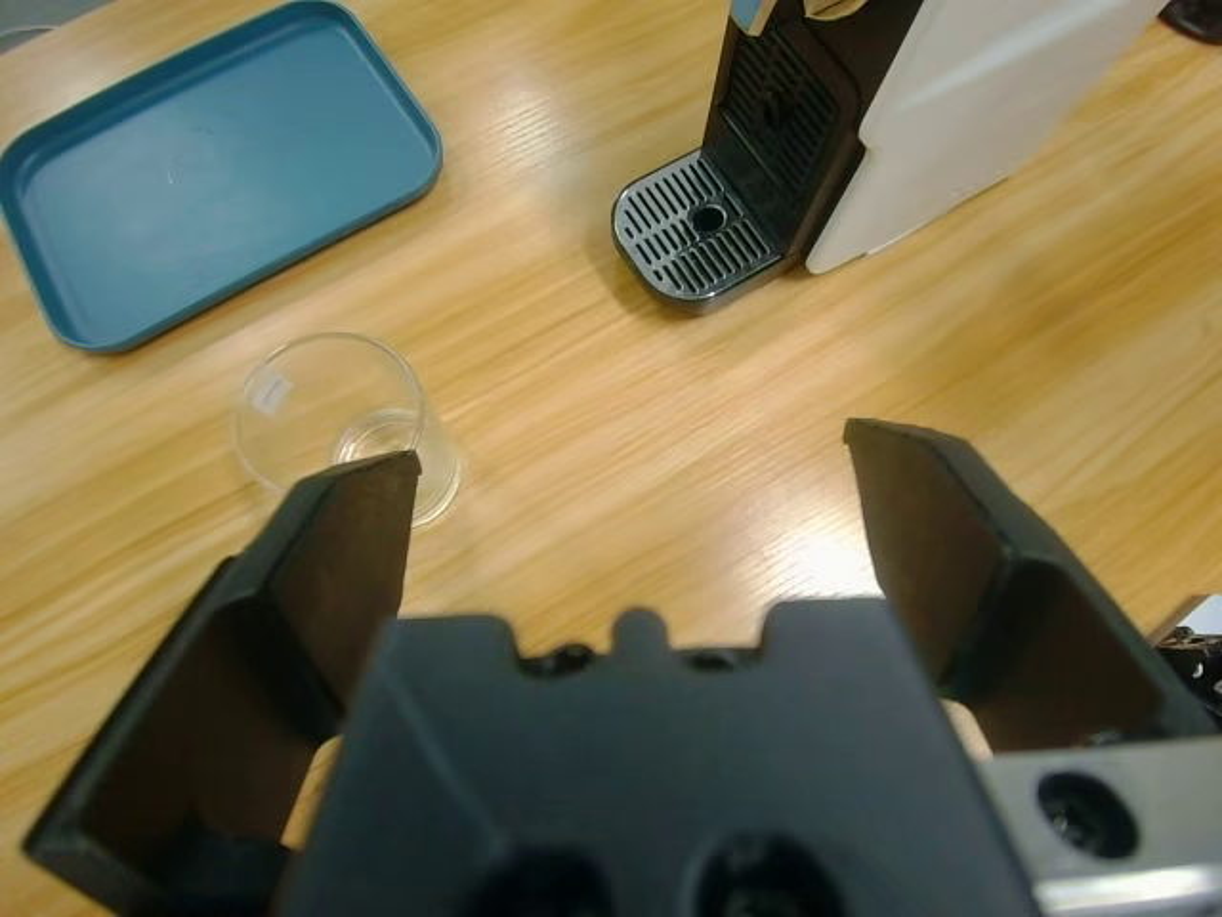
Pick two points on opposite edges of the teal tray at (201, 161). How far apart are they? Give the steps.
Real size ≈ 24.2 cm
Edge pixels: (25, 268), (395, 74)
Size in pixels = √((395 - 25)² + (268 - 74)²) = 418 px
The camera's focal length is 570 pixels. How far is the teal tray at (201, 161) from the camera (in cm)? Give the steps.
Distance = focal length · real size / size in pixels = 570 · 24.2 / 418 = 33.0 cm
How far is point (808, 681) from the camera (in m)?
0.051
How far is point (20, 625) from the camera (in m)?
0.275
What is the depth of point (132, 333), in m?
0.300
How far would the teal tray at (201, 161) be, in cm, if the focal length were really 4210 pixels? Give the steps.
Distance = focal length · real size / size in pixels = 4210 · 24.2 / 418 = 243.7 cm
